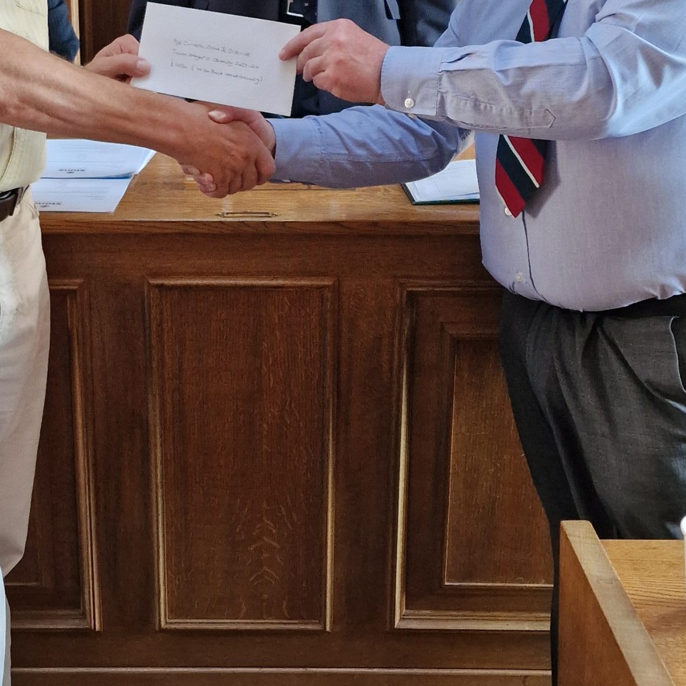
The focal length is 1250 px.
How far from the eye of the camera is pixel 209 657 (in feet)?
7.54

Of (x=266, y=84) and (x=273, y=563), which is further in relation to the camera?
(x=273, y=563)

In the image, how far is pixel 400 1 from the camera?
281cm

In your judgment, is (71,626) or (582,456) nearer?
(582,456)

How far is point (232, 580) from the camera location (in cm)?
224

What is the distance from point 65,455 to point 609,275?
1002 mm

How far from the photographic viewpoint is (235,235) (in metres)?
2.01

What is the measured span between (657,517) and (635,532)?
4 cm

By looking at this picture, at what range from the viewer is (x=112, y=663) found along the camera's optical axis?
229cm

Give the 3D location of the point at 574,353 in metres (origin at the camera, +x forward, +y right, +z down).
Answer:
(1.71, 0.31, 0.01)

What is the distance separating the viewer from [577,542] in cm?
145

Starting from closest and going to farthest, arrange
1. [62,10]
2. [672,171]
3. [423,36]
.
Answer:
[672,171] → [62,10] → [423,36]

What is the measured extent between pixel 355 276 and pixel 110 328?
42 cm

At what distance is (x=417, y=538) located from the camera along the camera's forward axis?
222cm

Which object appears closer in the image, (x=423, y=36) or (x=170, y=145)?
(x=170, y=145)

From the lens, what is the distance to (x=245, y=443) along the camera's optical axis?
84.5 inches

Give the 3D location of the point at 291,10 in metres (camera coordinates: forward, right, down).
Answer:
(2.77, -0.12, -0.75)

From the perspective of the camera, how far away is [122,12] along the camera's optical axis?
4.07 meters

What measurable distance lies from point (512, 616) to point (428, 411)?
0.42 meters

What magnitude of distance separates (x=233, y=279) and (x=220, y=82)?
0.34 metres

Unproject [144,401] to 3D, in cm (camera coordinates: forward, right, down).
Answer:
(211, -33, 10)

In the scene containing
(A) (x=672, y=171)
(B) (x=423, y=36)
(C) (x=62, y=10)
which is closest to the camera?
(A) (x=672, y=171)

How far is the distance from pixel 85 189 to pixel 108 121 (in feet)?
1.18
